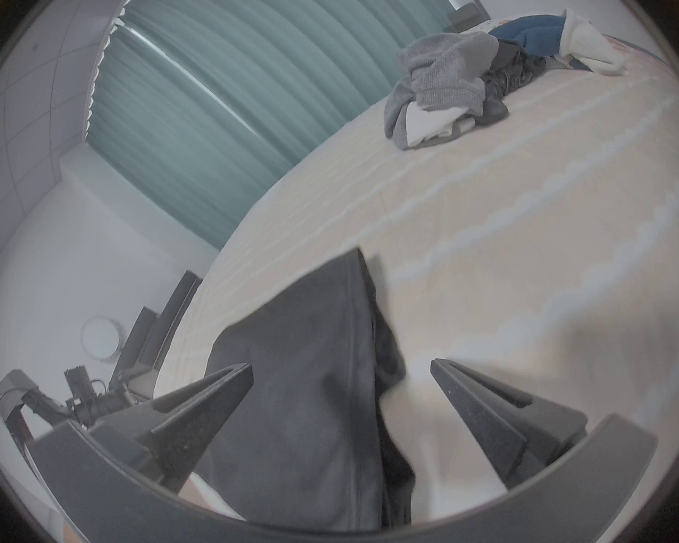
Input: Between the spot at x=287, y=141 and the spot at x=500, y=231, which is further from where the shot was taken?
Output: spot at x=287, y=141
Input: Determine whether the spot at x=280, y=117 is located at a distance greater than 3000 mm from the camera.
Output: no
Input: How far does the camera sit from the spot at x=303, y=239, in millimeters? Just the number.
Output: 322
